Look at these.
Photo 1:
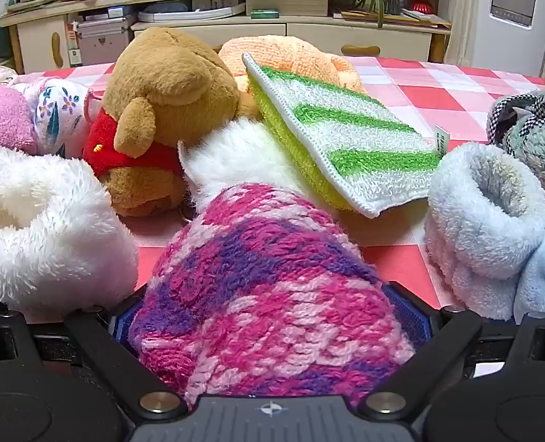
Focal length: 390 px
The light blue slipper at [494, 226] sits 11.0 centimetres from the camera.
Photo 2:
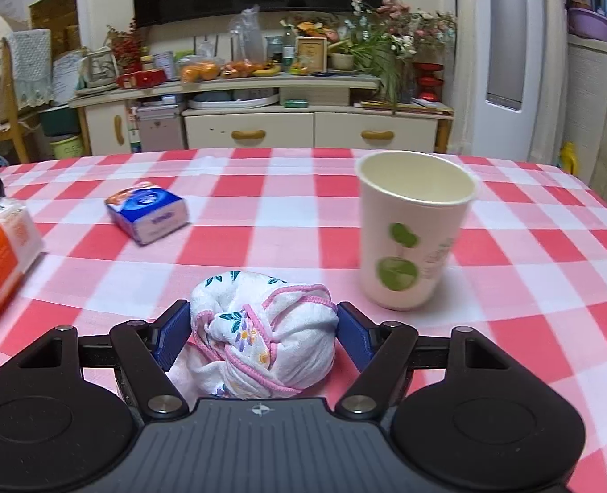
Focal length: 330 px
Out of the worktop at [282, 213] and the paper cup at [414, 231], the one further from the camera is the worktop.
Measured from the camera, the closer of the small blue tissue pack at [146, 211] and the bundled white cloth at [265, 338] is the bundled white cloth.
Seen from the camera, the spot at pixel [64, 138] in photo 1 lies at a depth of 16.3 centimetres.
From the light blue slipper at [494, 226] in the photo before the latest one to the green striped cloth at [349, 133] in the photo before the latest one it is 6.3 centimetres.
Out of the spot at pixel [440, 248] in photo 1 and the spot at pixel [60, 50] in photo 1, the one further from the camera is the spot at pixel [60, 50] in photo 1.
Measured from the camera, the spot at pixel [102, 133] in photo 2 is 120.3 centimetres away.
